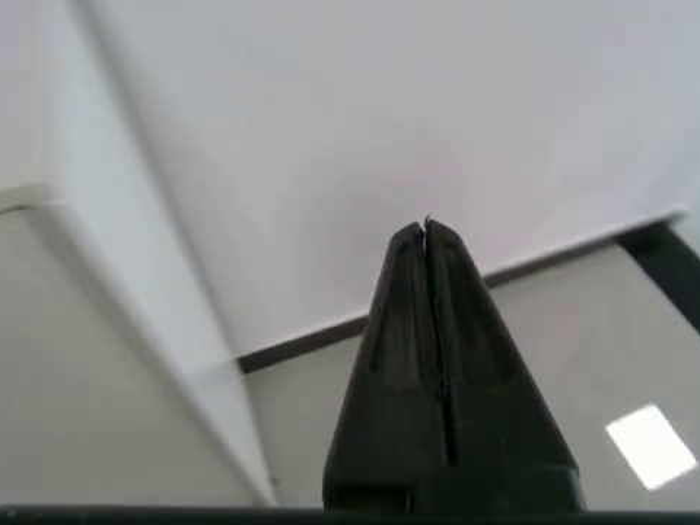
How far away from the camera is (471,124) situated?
0.766m

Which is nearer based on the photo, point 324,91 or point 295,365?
point 324,91

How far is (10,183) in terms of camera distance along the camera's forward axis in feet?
0.792

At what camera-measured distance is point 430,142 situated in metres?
0.766

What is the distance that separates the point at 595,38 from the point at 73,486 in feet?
2.933

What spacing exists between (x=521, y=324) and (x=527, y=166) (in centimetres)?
35.5

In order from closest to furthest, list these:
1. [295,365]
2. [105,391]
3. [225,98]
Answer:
1. [105,391]
2. [225,98]
3. [295,365]

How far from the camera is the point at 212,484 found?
62.0cm

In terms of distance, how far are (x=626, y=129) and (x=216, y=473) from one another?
0.938m

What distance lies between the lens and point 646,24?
73.2cm

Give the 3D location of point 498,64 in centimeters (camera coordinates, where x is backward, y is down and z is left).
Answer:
(-69.7, -29.5, -22.0)

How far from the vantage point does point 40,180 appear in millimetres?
246

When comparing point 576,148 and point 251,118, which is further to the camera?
point 576,148

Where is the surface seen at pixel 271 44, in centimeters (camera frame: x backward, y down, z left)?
(-56.5, -25.4, 9.0)

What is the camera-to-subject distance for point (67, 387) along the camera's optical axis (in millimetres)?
355

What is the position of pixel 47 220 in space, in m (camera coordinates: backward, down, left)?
(-0.251, -0.021, 0.150)

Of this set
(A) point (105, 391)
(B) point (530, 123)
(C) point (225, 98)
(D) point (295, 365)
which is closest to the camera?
(A) point (105, 391)

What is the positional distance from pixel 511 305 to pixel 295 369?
0.515m

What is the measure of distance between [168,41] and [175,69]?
0.028m

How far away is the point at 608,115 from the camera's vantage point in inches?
34.19

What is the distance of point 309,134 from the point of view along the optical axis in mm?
676

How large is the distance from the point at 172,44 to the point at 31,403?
1.228ft

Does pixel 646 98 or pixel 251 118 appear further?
pixel 646 98
